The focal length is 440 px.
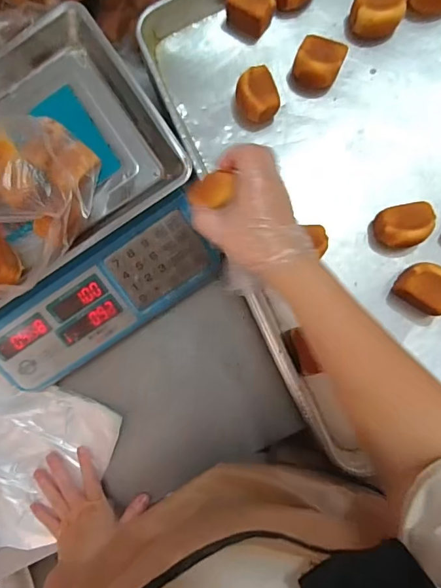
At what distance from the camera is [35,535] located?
1.915 ft

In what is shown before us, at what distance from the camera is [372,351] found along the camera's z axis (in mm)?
391

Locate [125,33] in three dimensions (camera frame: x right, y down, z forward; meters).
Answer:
(-0.140, -0.374, 0.627)

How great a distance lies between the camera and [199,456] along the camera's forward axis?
62.8 cm

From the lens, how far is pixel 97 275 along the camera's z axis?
0.552 m

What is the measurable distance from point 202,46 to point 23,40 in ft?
0.747

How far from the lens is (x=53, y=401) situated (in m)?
0.605

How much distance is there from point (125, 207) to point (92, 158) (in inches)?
2.66

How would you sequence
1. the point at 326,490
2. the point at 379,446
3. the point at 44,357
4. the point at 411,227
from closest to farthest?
the point at 379,446 < the point at 326,490 < the point at 411,227 < the point at 44,357

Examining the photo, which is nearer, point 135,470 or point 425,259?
point 425,259

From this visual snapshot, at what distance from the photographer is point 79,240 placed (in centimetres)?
48.9

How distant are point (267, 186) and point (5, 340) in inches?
15.21

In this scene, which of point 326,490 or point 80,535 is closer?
point 326,490

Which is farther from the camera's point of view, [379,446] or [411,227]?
[411,227]

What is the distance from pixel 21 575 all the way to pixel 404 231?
98.2 centimetres

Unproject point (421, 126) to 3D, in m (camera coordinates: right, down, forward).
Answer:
(0.250, -0.211, 0.592)

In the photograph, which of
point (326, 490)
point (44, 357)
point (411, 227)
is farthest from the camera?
point (44, 357)

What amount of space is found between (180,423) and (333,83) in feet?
1.647

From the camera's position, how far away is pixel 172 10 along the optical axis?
1.842 ft

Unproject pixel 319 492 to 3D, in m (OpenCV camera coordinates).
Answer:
(0.091, 0.189, 0.430)

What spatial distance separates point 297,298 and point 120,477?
391mm

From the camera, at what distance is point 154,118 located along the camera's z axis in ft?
1.643

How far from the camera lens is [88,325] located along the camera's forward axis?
0.574 m
